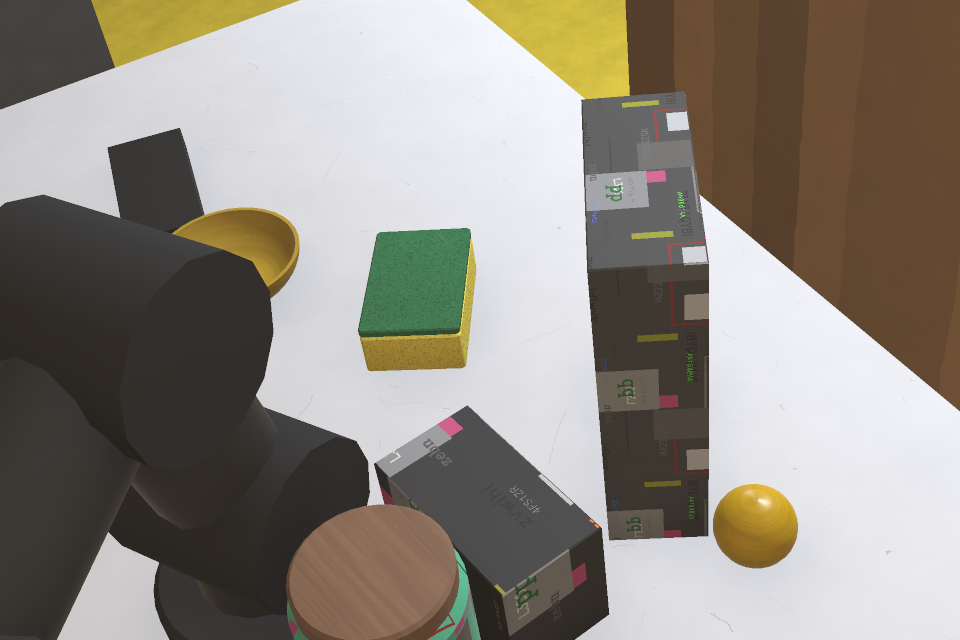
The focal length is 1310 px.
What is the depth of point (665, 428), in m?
0.711
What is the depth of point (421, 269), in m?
0.922
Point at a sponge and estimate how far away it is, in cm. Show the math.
Position in the image: (418, 300)
Opposite edges: (364, 299), (472, 299)
Size in pixels = 472 - 364 = 108 px
Real size ≈ 7.5 cm
Distance from the camera = focal length · real size / size in pixels = 1310 · 7.5 / 108 = 91.0 cm
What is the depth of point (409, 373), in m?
0.904
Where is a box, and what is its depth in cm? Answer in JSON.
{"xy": [503, 530], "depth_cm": 69.4}
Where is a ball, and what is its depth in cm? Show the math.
Position in the image: (755, 526)
Opposite edges: (713, 526), (797, 526)
Size in pixels = 797 - 713 = 84 px
Real size ≈ 4.6 cm
Distance from the camera = focal length · real size / size in pixels = 1310 · 4.6 / 84 = 71.7 cm
